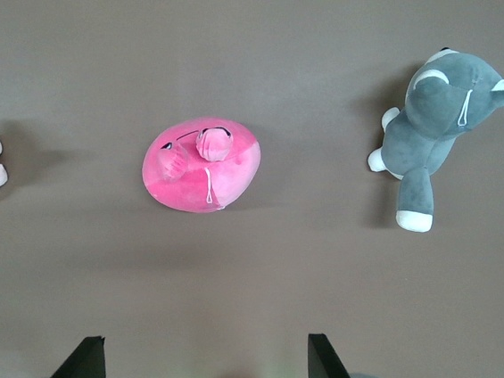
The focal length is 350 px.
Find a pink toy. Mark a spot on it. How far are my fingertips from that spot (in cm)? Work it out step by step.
Where the fingertips would meet: pixel (206, 340), depth ≈ 16.4 cm
Pink toy: pixel (201, 164), depth ≈ 48.0 cm
Forward = object depth − fingertip depth = 48.0 − 16.4 = 31.6 cm
Right of the fingertips ≈ -2.9 cm
Down from the fingertips ≈ -13.0 cm
Distance = √(forward² + right² + down²) = √(31.6² + (-2.9)² + (-13.0)²) = 34.3 cm
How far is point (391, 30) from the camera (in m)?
0.574
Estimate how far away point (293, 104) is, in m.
0.604
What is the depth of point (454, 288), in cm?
67.3
